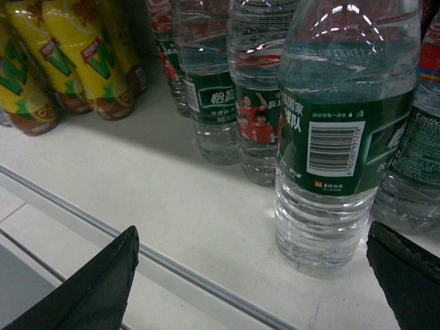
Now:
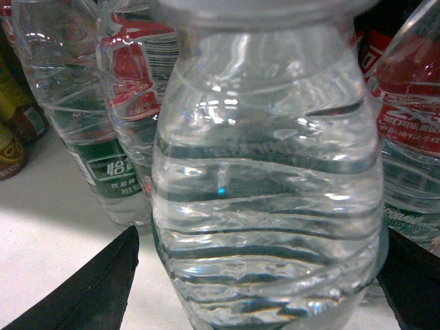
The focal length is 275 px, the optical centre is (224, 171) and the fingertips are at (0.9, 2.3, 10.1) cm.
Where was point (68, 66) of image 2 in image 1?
[207, 13]
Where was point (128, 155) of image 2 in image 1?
[234, 81]
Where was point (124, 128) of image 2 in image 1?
[238, 57]
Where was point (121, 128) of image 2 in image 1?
[236, 57]
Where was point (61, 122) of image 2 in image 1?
[188, 58]
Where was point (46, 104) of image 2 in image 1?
[185, 42]
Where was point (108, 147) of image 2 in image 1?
[217, 79]
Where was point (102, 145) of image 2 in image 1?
[212, 77]
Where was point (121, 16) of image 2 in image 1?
out of view
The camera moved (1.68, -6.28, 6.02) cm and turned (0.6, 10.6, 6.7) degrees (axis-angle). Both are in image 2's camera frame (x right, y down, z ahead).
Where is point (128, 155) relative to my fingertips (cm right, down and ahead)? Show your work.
Same point in image 1: (234, 81)
Lens distortion: small
With the camera's turn undone = (234, 81) rotated by (-0.6, -10.6, -6.7) degrees = (172, 85)
Disparity in y = 85 − 155 = -70 px
Pixels from centre = 85 − 171 = -86 px
Depth = (focal length × move down − pixels from centre × move ahead) / disparity = (275 × (-6.28) − (-86) × 6.02) / (-70) = (-1727 − (-517.72)) / (-70) = -1209.28 / (-70) = 17.3 cm
Right of the camera = (x − centre x) × depth / focal length = (128 − 224) × 17.3 / 275 = -6.0 cm
Down from the camera = (y − centre y) × depth / focal length = (155 − 171) × 17.3 / 275 = -1.0 cm
Offset = (right, down, depth) − fingertips = (-6.0, -1.0, 17.3) − (0.9, 2.3, 10.1) = (-6.9, -3.3, 7.2) cm
If I closed now, would that point be between the fingertips? no
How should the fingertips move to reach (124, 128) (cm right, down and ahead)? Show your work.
Same point in image 1: (238, 57)
Lens distortion: small
With the camera's turn undone = (238, 57) rotated by (-0.6, -10.6, -6.7) degrees = (174, 61)
Disparity in y = 61 − 128 = -67 px
Pixels from centre = 61 − 171 = -110 px
Depth = (focal length × move down − pixels from centre × move ahead) / disparity = (275 × (-6.28) − (-110) × 6.02) / (-67) = (-1727 − (-662.2)) / (-67) = -1064.8 / (-67) = 15.9 cm
Right of the camera = (x − centre x) × depth / focal length = (124 − 224) × 15.9 / 275 = -5.8 cm
Down from the camera = (y − centre y) × depth / focal length = (128 − 171) × 15.9 / 275 = -2.5 cm
Offset = (right, down, depth) − fingertips = (-5.8, -2.5, 15.9) − (0.9, 2.3, 10.1) = (-6.7, -4.8, 5.8) cm
If I closed now, would that point be between the fingertips? no
